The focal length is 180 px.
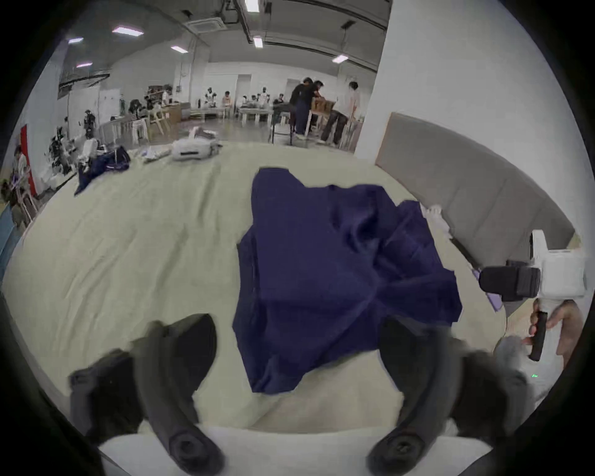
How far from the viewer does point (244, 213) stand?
0.349 metres

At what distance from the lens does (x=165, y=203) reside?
1.066 feet

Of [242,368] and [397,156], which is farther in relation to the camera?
[397,156]

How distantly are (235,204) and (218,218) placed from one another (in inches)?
2.31

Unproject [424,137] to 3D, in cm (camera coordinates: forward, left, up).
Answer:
(60.2, -59.7, 48.0)

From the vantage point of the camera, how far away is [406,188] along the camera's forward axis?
76.5cm

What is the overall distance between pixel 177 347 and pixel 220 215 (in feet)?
1.022

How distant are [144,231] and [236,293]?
23.3 cm

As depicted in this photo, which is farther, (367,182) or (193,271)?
(367,182)

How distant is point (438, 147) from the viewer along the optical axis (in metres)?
0.537

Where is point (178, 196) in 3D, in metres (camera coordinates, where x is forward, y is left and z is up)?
(0.353, 0.285, 0.102)

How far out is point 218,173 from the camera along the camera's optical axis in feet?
1.541

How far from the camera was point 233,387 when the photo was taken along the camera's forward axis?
0.441 ft

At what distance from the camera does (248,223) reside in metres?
0.328

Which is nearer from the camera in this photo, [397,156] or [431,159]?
[431,159]

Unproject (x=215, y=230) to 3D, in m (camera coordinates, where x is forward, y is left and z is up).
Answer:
(0.299, 0.149, 0.015)

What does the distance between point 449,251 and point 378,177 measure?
1.631 ft

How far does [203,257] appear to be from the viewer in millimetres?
250

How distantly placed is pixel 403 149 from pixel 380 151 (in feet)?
0.706

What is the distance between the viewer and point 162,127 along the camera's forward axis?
3062 millimetres

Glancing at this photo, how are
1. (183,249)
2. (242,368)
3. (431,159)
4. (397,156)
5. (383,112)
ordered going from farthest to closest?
(383,112)
(397,156)
(431,159)
(183,249)
(242,368)

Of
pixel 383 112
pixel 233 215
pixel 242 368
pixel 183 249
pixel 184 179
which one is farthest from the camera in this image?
pixel 383 112

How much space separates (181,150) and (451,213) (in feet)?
3.485
